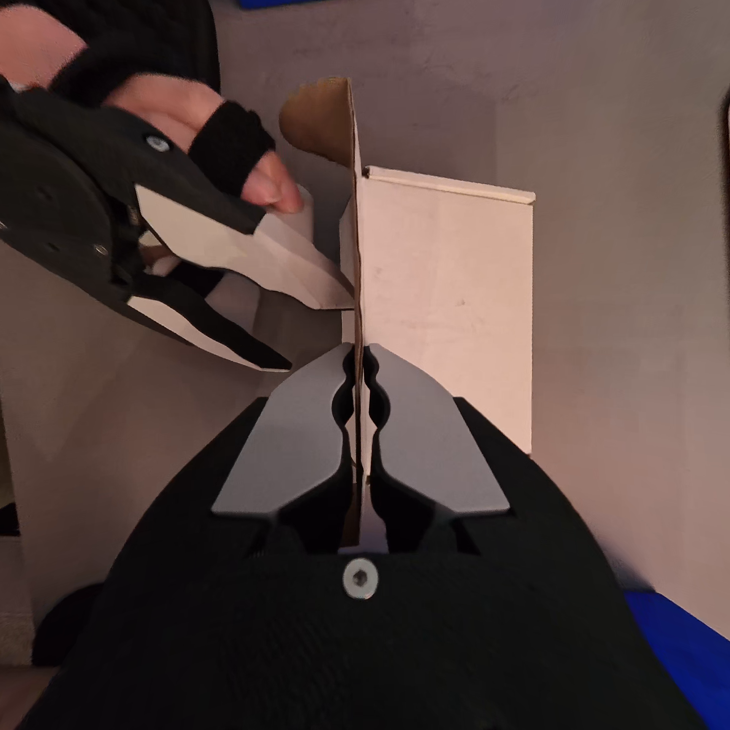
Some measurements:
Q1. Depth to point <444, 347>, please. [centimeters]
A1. 15.8 centimeters from the camera.

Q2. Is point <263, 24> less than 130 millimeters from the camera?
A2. no

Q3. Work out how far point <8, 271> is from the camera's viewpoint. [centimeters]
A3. Roughly 22.7 centimeters from the viewpoint.

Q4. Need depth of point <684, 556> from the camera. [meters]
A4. Close to 0.234 meters.

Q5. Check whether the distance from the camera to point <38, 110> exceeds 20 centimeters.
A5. no

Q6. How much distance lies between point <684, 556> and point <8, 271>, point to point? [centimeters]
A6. I'd say 55.2 centimeters.

